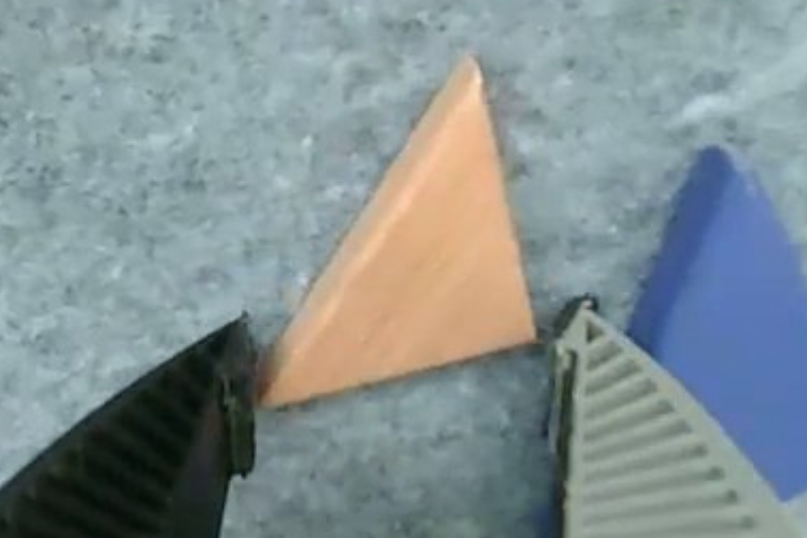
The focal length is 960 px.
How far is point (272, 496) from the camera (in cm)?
13.3
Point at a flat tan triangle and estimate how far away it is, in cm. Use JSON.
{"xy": [413, 257], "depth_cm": 10.6}
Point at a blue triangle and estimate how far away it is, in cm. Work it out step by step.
Position in the image: (748, 325)
Endpoints: (673, 205), (801, 492)
Apparent span = √((801 - 673)² + (492 - 205)²) = 314 px
Actual span ≈ 3.5 cm
Depth = focal length × actual span / apparent span = 960 × 3.5 / 314 = 10.7 cm
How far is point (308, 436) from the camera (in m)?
0.129
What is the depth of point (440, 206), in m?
0.104
